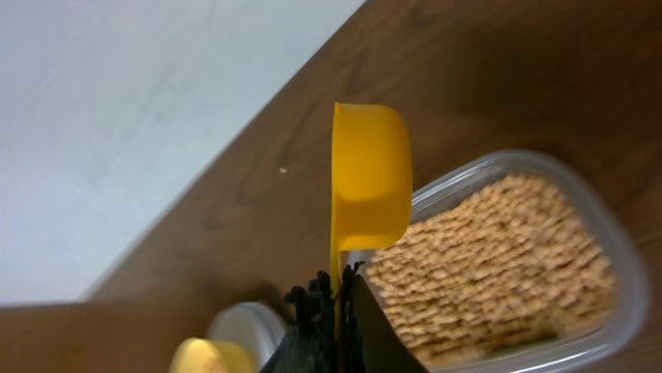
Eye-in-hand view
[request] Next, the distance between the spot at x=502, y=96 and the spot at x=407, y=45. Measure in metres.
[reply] 0.12 metres
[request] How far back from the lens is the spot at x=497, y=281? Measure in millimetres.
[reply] 212 millimetres
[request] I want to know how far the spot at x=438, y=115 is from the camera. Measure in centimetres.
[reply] 31 centimetres
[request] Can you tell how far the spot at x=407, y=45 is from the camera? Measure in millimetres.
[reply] 355 millimetres
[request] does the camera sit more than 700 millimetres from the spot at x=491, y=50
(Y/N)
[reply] N
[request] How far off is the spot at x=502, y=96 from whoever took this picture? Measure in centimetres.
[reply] 28 centimetres
